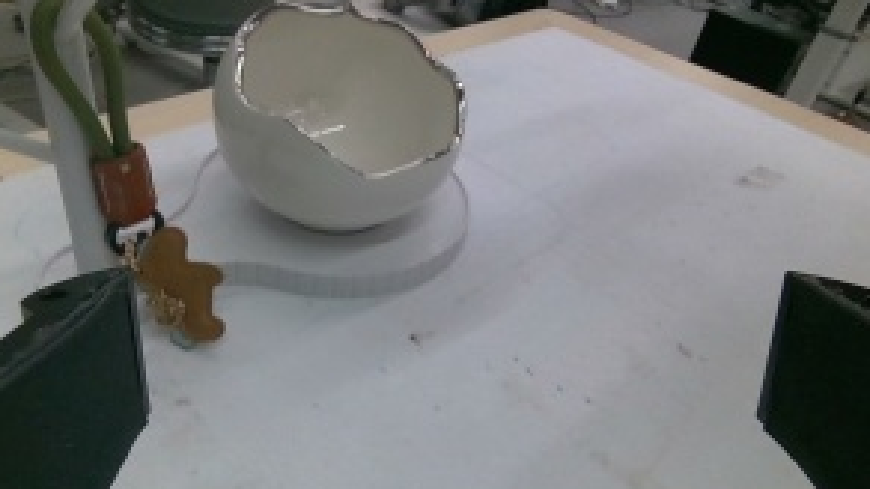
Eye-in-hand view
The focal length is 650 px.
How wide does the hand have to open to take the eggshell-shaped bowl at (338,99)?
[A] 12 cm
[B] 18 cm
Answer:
[A] 12 cm
